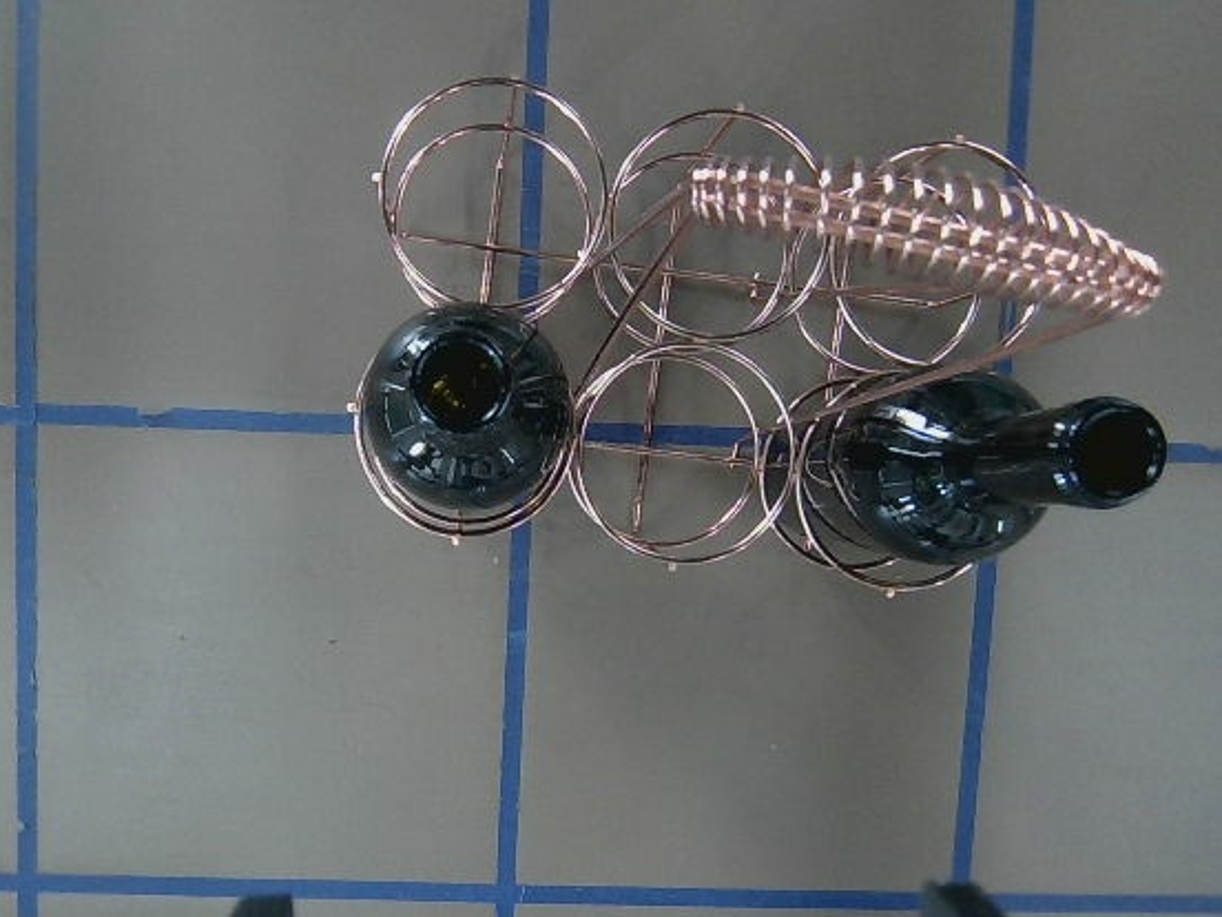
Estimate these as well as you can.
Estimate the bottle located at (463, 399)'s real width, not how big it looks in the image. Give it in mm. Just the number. 71
